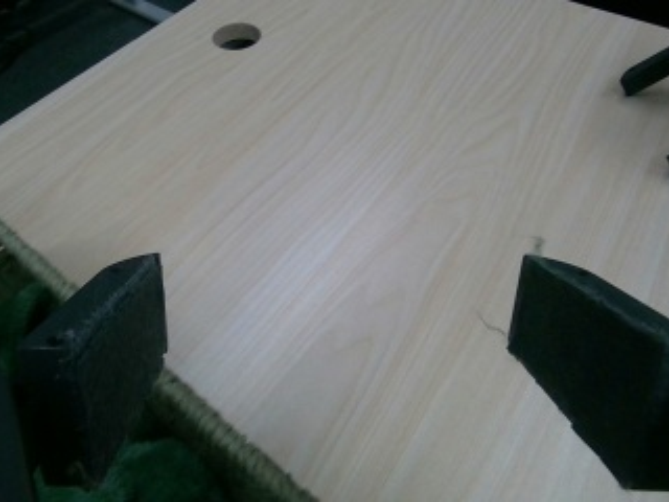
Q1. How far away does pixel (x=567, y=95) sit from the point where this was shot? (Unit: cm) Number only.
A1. 41.6

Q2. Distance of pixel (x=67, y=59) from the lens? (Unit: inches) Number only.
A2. 59.5

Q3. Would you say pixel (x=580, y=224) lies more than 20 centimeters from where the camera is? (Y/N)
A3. Y

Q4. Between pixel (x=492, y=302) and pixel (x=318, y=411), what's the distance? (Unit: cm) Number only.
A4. 13.0

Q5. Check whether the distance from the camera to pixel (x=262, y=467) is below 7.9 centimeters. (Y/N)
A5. N

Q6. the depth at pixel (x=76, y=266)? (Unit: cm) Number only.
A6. 29.8

